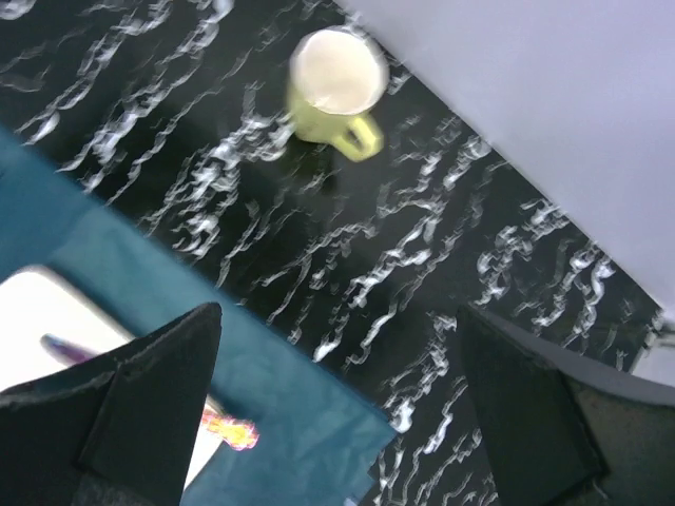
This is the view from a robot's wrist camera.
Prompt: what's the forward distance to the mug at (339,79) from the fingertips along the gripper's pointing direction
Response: 0.306 m

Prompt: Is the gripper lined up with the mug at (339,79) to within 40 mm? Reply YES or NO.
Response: NO

